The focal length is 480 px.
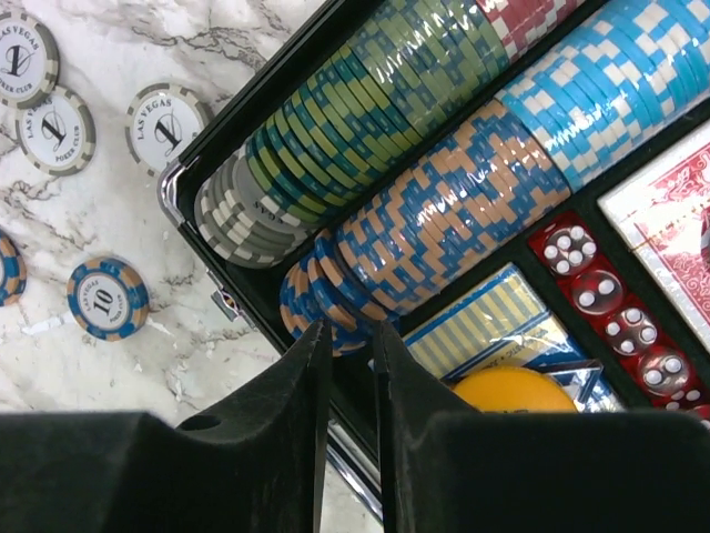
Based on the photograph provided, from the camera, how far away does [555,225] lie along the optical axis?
15.6 centimetres

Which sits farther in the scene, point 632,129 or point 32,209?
point 32,209

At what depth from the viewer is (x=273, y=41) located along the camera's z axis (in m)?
0.191

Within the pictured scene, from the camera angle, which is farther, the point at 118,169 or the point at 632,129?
the point at 118,169

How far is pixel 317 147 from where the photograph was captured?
0.148 meters

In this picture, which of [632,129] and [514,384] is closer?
[632,129]

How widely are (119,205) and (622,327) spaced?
21.4 cm

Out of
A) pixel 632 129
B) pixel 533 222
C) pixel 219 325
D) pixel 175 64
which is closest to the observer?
pixel 632 129

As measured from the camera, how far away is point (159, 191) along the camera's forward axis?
179 millimetres

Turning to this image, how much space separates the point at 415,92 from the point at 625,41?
0.057 m

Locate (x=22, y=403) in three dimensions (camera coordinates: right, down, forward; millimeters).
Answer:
(-182, 75, 268)

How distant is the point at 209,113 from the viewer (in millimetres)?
200

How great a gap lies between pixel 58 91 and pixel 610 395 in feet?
0.840

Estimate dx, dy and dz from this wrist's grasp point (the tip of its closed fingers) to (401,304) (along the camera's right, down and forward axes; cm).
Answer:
(1.5, -0.7, 1.0)

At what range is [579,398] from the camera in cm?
16.0

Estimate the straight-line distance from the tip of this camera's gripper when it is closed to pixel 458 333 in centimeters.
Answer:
4.3

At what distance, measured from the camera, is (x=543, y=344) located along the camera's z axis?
16.4cm

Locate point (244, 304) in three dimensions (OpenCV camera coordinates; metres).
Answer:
(-0.040, 0.014, 0.176)

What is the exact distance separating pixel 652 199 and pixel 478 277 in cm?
6.0

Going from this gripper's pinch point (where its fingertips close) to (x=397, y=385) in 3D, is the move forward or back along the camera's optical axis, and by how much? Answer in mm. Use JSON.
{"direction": "back", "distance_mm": 59}

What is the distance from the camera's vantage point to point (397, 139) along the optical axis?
0.488 ft

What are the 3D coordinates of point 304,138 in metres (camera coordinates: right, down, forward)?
(-0.015, -0.039, 0.148)

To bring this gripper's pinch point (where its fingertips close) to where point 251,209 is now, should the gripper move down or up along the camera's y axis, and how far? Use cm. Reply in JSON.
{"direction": "up", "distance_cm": 3.9}

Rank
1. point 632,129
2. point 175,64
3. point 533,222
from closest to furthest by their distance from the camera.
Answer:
point 632,129, point 533,222, point 175,64

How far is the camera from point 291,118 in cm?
15.0

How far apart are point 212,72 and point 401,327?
12.9 centimetres

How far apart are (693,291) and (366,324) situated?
0.108 m
